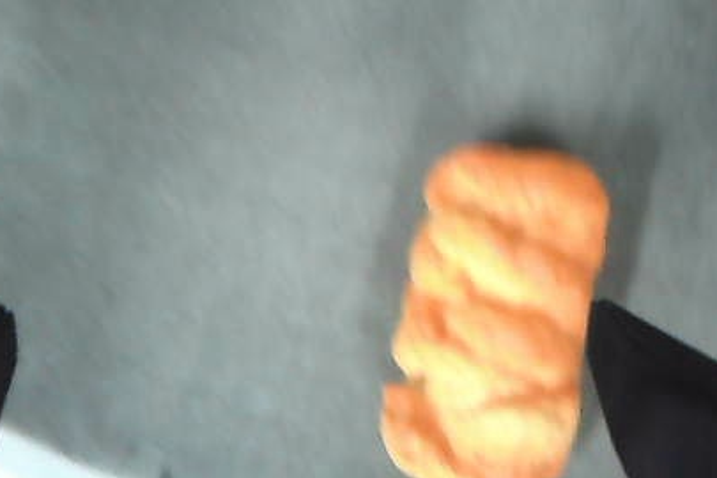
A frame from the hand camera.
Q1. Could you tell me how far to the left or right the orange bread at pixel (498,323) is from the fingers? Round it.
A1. Right by 0.06 m.

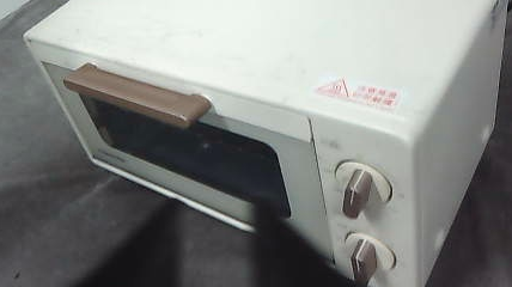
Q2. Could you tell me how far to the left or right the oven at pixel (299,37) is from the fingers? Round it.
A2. Right by 0.06 m.

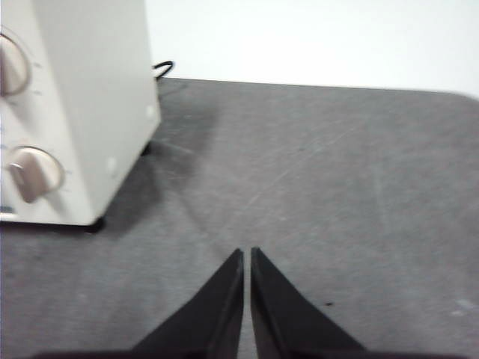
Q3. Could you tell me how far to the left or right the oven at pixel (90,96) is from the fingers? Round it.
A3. Left by 0.11 m.

